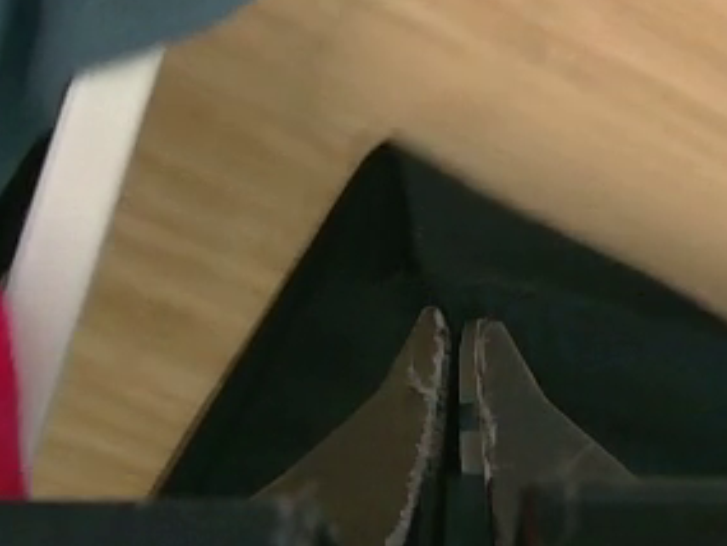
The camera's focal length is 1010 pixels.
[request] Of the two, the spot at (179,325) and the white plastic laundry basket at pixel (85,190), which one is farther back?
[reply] The spot at (179,325) is deeper.
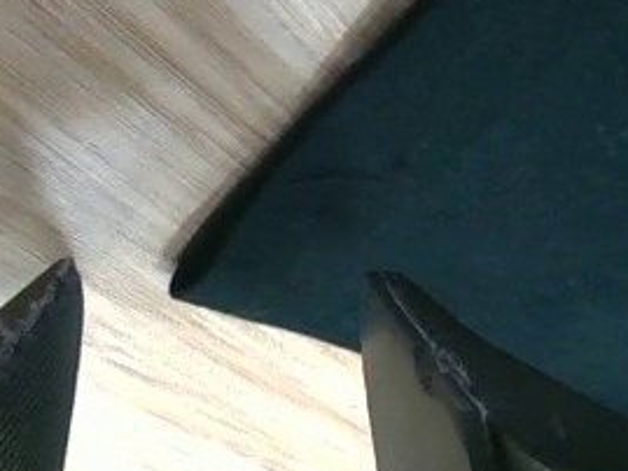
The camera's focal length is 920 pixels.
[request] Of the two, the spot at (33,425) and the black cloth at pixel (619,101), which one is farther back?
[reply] The black cloth at pixel (619,101) is deeper.
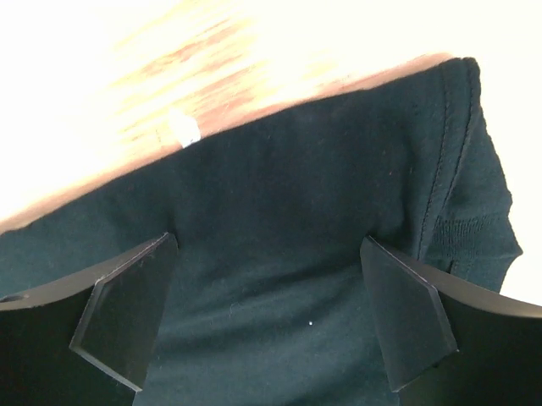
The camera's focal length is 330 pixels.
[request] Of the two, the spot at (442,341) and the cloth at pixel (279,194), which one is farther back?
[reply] The cloth at pixel (279,194) is deeper.
